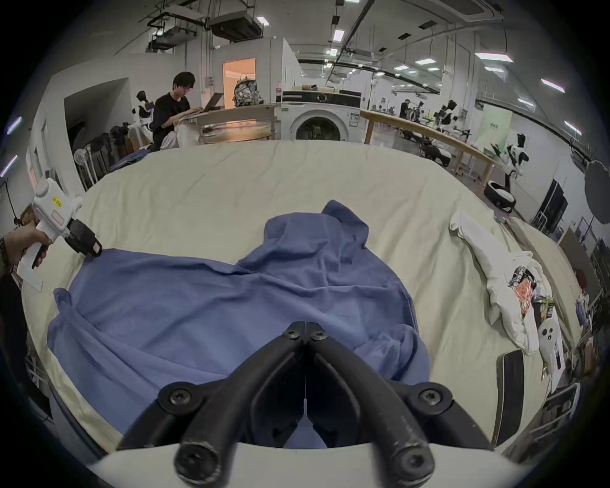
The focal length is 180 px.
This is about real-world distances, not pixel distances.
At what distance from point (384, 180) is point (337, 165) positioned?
0.151 m

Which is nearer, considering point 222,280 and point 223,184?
point 222,280

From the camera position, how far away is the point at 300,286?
0.213 metres

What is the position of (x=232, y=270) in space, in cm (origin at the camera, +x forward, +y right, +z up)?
(23.0, -9.7, -3.6)

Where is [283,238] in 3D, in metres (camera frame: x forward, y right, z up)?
(0.256, -0.030, 0.008)

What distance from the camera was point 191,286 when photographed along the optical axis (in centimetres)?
21.2

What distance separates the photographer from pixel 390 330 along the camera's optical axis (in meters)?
0.176

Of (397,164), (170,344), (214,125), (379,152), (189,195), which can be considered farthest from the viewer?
(214,125)

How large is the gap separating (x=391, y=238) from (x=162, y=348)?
1.237 feet

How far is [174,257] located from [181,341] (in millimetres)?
141

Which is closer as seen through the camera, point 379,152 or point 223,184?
point 223,184

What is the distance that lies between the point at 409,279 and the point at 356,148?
66.8cm

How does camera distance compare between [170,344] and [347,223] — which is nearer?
[170,344]

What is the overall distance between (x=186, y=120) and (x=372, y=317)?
1867mm

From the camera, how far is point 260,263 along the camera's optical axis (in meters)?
0.235

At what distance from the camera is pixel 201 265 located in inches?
9.28

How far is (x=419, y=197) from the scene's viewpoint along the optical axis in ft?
1.359

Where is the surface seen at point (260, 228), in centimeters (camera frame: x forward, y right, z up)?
(30.2, -7.6, 2.6)

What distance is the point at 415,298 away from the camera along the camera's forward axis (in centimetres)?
21.3

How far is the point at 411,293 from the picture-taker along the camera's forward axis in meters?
0.218

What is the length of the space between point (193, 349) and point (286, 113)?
4.705 feet

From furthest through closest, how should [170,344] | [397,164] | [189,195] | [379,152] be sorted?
[379,152], [397,164], [189,195], [170,344]

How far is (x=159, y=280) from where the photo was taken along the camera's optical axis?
0.213m
